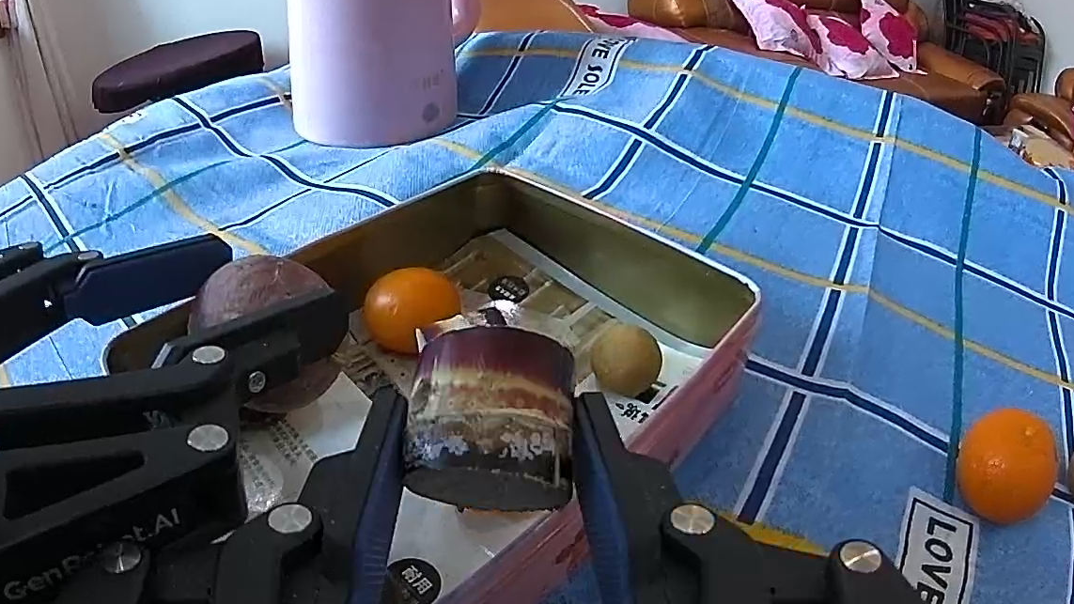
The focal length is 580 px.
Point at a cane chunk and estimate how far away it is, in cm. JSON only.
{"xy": [492, 421], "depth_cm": 9.7}
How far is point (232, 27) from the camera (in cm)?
194.9
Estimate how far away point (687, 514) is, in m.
0.076
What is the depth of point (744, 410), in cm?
20.1
